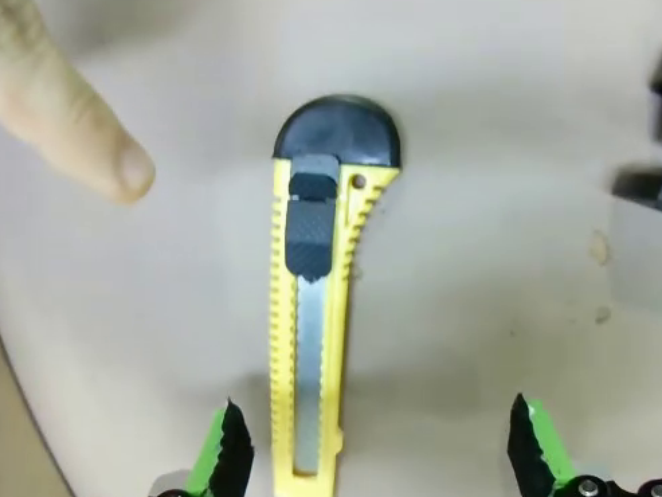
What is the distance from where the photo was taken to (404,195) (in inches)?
5.71

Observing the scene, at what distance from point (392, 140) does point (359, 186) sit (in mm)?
17

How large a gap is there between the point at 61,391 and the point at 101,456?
0.112ft

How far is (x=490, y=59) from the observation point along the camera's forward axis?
13.2cm

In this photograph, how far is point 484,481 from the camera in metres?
0.16

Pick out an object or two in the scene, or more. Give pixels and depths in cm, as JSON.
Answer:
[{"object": "slim yellow utility knife", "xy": [320, 327], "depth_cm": 15.2}, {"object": "table", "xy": [478, 273], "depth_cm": 14.5}]

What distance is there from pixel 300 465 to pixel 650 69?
181 millimetres

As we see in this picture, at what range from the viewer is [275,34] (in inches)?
5.58

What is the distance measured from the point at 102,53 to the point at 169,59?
3.0cm

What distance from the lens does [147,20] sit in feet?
0.49

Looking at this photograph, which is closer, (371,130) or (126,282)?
(371,130)

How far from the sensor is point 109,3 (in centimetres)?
14.9

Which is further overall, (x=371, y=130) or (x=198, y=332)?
(x=198, y=332)

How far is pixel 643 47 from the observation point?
0.396ft

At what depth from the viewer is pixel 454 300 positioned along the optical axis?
14.9 cm

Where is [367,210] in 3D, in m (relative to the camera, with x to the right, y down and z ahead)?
(0.010, -0.011, 0.141)

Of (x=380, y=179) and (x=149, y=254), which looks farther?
(x=149, y=254)

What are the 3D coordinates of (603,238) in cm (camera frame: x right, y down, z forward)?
(8.4, -0.4, 13.6)
